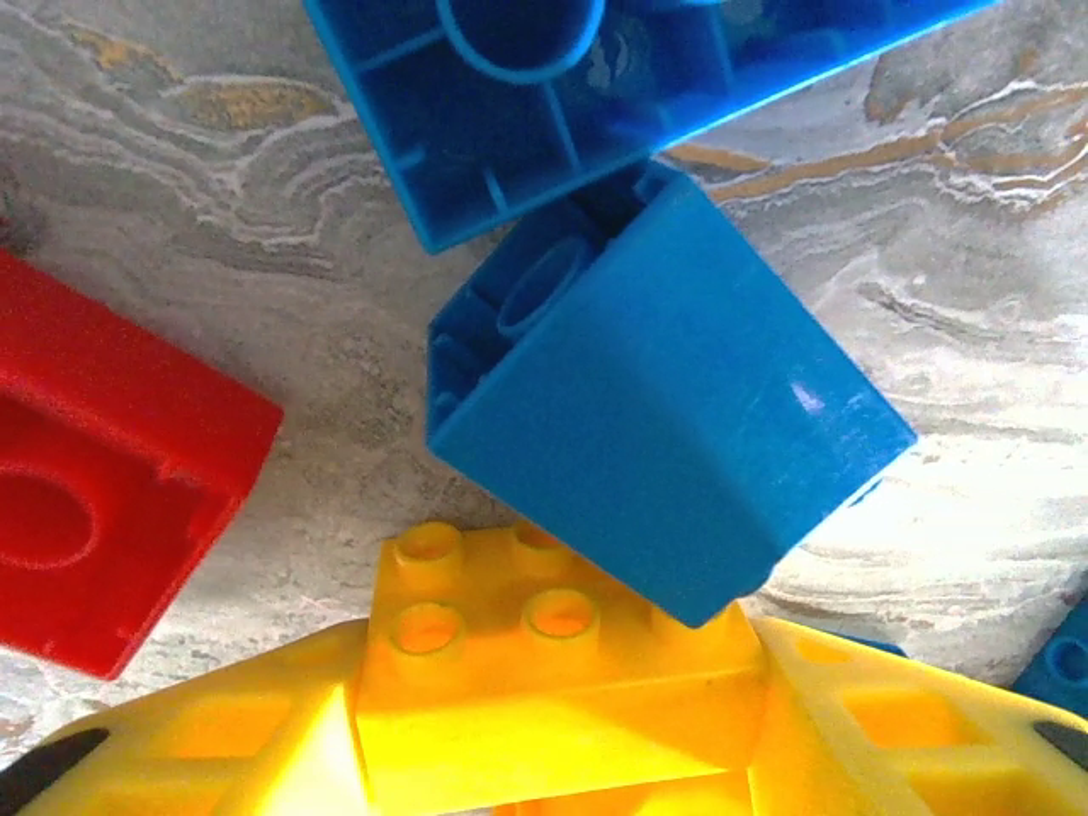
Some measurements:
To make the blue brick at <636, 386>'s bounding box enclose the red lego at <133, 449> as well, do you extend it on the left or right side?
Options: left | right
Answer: left
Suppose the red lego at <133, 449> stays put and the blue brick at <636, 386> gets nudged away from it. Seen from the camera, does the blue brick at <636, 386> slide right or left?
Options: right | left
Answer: right
